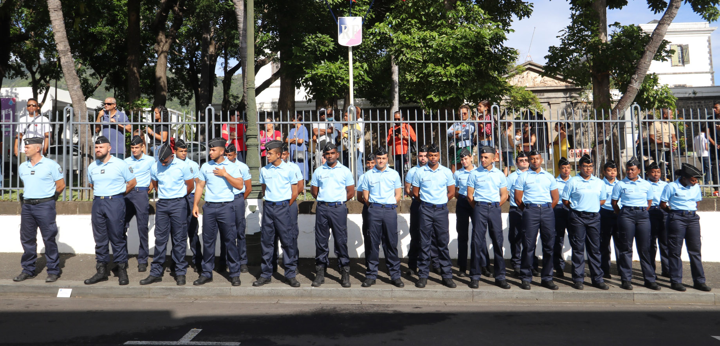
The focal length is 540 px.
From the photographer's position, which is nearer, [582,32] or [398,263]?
[398,263]

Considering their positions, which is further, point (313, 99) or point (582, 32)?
point (313, 99)

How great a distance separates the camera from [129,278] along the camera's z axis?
7738mm

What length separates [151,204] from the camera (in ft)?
30.7

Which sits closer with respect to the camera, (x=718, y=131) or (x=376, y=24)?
(x=718, y=131)

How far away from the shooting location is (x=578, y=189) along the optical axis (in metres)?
7.54

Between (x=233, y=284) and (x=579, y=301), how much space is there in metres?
4.66

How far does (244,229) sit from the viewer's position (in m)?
8.00

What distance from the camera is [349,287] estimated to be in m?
7.31

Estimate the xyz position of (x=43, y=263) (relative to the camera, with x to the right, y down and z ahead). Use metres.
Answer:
(-5.06, 1.44, 8.55)

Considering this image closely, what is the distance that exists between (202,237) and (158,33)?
14.3 m

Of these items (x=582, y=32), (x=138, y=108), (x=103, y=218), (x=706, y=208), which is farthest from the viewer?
(x=138, y=108)

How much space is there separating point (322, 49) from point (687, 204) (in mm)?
10983

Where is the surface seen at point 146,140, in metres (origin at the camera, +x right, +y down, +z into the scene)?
(-3.74, -0.57, 9.36)

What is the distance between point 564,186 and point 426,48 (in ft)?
26.9

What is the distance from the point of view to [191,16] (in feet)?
79.9

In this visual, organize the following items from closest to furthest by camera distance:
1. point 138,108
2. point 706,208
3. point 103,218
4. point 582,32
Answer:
1. point 103,218
2. point 706,208
3. point 582,32
4. point 138,108

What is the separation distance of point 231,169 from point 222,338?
3007 mm

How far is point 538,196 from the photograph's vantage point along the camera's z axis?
7.44 m

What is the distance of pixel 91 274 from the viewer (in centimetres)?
796

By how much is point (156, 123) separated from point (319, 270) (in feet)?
13.2

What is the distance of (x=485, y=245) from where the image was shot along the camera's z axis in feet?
25.7

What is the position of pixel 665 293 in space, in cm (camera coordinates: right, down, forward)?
(408, 161, 715)
